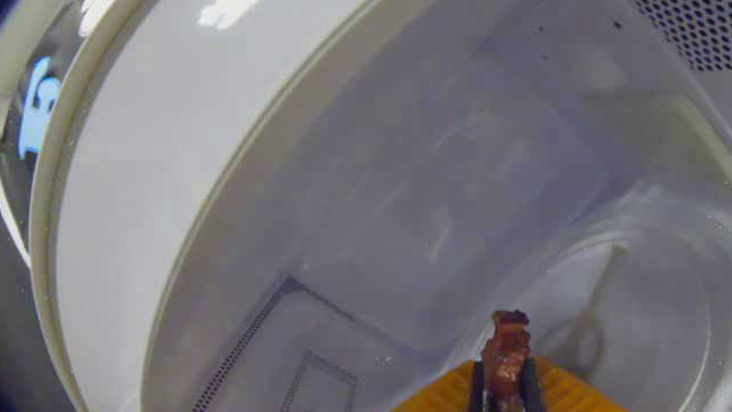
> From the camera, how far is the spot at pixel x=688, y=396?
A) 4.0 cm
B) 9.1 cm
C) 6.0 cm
B)
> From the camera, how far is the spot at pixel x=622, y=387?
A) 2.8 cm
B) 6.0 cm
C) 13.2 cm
C)
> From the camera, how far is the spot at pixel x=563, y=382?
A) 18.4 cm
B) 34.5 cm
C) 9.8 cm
C)
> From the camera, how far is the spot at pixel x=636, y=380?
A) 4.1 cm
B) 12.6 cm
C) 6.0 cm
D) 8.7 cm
B)
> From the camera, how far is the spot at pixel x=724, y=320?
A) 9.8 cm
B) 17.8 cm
A)
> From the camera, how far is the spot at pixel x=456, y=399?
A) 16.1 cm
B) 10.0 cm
B)
